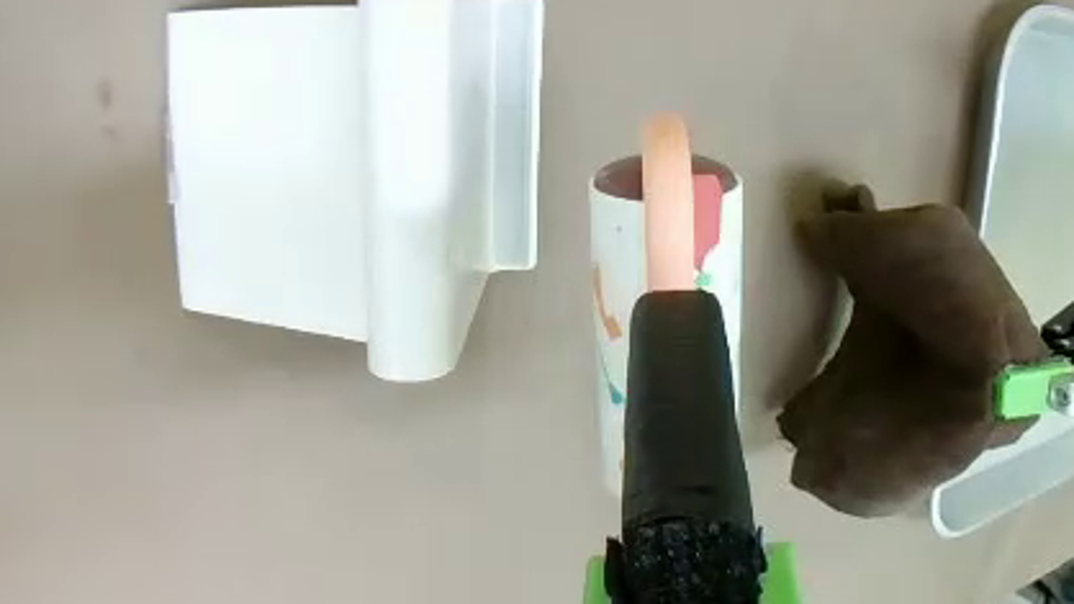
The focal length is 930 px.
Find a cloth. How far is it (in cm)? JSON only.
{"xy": [895, 417], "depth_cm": 42.2}
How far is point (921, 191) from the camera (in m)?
0.515
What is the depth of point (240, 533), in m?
0.336
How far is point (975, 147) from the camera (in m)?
0.530
